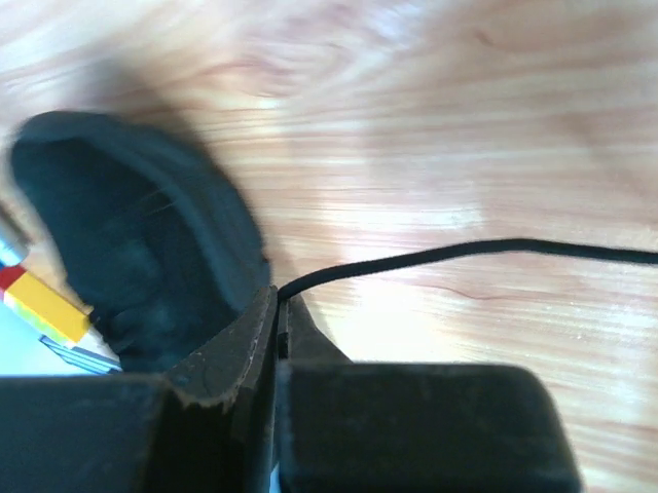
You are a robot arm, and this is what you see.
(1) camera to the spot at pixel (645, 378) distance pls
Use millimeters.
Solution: 190 millimeters
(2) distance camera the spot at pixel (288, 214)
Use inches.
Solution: 8.2 inches
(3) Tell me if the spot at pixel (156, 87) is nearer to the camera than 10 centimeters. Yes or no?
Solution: No
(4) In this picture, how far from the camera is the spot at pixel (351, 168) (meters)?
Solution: 0.172 meters
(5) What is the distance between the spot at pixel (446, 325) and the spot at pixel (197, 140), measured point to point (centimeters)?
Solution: 14.7 centimeters
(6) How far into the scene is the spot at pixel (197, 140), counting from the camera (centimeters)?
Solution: 19.6 centimeters
